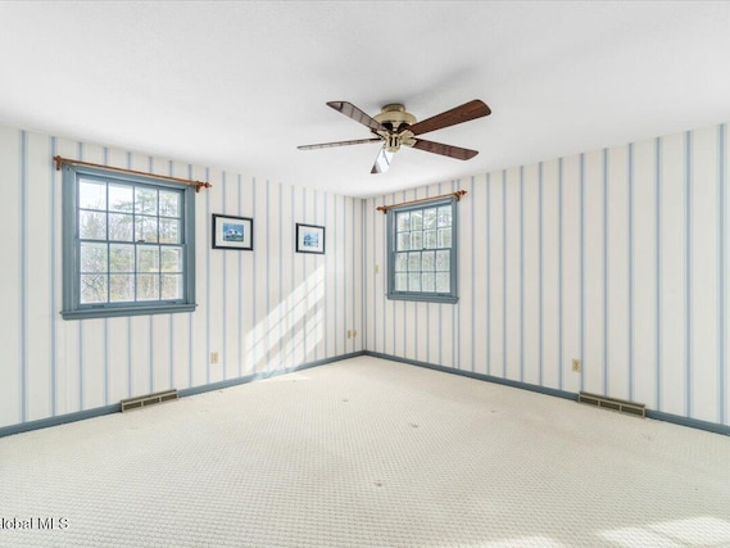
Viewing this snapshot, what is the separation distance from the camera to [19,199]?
9.41ft

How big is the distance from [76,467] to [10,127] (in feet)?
8.40

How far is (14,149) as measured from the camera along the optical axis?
2854 mm

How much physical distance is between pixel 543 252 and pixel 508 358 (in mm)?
1200

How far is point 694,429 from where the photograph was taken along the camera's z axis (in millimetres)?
3138

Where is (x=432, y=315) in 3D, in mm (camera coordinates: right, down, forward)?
(860, 526, 4944)

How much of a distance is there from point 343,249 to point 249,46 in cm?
366

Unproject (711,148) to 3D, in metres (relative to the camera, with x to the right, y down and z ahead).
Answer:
(2.68, -0.97, 3.10)

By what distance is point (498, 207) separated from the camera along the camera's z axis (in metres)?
4.32

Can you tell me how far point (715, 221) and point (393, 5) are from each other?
3.05m

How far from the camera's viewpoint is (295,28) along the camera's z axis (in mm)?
1807

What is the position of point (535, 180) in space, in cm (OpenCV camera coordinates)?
(175, -96, 403)

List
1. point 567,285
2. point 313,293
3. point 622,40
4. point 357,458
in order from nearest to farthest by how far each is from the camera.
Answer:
point 622,40 → point 357,458 → point 567,285 → point 313,293

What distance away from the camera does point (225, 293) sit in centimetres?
412

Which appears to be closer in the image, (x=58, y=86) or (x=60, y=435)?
(x=58, y=86)

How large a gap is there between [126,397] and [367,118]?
318 cm

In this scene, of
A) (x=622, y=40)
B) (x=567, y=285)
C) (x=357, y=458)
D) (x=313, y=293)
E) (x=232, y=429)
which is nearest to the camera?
(x=622, y=40)

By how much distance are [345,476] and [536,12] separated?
2.60 metres

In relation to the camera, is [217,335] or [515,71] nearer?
[515,71]

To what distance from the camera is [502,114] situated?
9.18 feet

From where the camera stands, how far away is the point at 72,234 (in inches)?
122

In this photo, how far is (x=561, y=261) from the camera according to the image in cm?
389

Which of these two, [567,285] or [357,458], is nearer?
[357,458]
